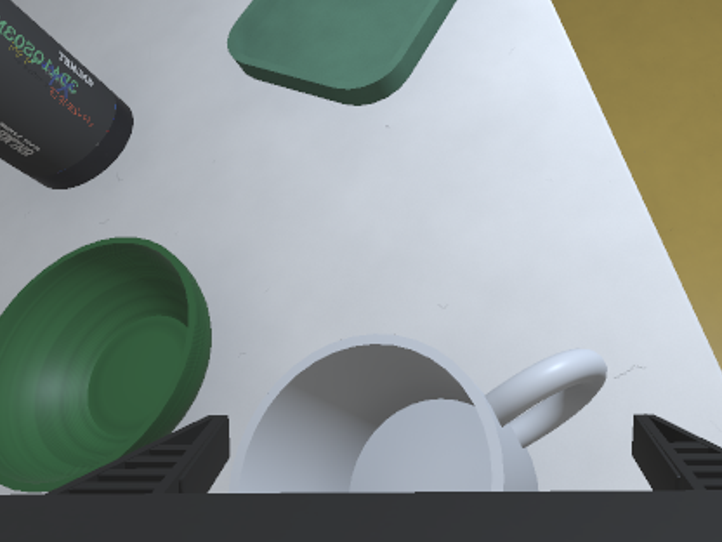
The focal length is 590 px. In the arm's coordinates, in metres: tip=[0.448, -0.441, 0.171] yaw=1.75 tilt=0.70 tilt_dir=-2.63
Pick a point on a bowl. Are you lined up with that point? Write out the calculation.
Bowl: at (87, 365)
Spot straight below the gripper: (510, 480)
Offset right in the picture ≈ -0.199 m
Offset up in the picture ≈ 0.054 m
Picture right, in the arm's axes = (cos(yaw), sin(yaw)) = (cos(1.75), sin(1.75)) = (-0.178, 0.984)
Picture up, in the arm's axes = (-sin(yaw), cos(yaw)) = (-0.984, -0.178)
Move = offset right × picture right + offset up × picture up = -0.199 × (-0.178, 0.984) + 0.054 × (-0.984, -0.178) = (-0.018, -0.205) m
New position = tip + move = (0.448, -0.441) + (-0.018, -0.205) = (0.430, -0.646) m
Distance to move = √((-0.018)² + (-0.205)²) = 0.206 m
Lined up (within 0.02 m)? 0.206 ≥ 0.02, so no
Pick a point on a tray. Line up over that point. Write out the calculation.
Tray: at (361, 21)
Spot straight below the gripper: (510, 480)
Offset right in the picture ≈ -0.077 m
Offset up in the picture ≈ 0.255 m
Picture right, in the arm's axes = (cos(yaw), sin(yaw)) = (cos(1.75), sin(1.75)) = (-0.178, 0.984)
Picture up, in the arm's axes = (-sin(yaw), cos(yaw)) = (-0.984, -0.178)
Move = offset right × picture right + offset up × picture up = -0.077 × (-0.178, 0.984) + 0.255 × (-0.984, -0.178) = (-0.237, -0.121) m
New position = tip + move = (0.448, -0.441) + (-0.237, -0.121) = (0.211, -0.562) m
Distance to move = √((-0.237)² + (-0.121)²) = 0.266 m
Already lined up (within 0.02 m)? 0.266 ≥ 0.02, so no
